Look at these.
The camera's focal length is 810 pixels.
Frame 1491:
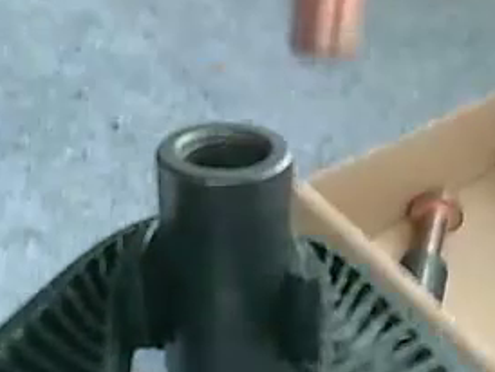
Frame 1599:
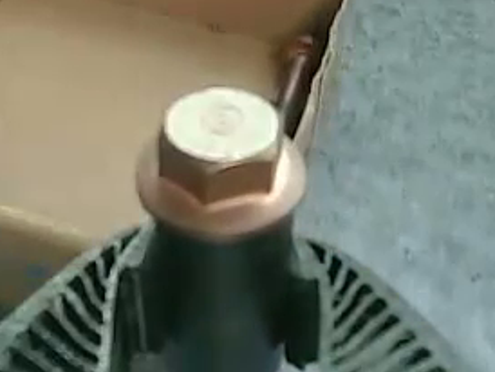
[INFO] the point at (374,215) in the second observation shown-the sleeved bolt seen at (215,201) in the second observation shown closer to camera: The sleeved bolt seen at (215,201) in the second observation shown.
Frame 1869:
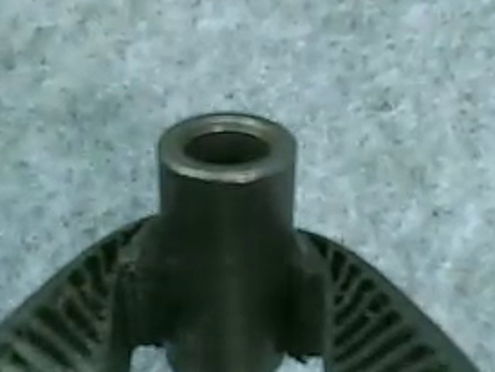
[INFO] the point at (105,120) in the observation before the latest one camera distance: 31.8 centimetres.
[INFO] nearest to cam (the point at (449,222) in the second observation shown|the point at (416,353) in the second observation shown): The point at (416,353) in the second observation shown.
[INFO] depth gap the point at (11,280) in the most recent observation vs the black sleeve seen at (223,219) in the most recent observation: 6.1 centimetres.
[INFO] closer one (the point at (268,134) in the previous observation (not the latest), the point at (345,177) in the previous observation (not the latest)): The point at (268,134) in the previous observation (not the latest).
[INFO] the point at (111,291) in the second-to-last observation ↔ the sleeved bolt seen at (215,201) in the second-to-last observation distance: 1.8 centimetres.
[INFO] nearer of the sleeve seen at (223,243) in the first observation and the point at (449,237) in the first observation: The sleeve seen at (223,243) in the first observation.
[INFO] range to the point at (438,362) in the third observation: 9.5 centimetres.
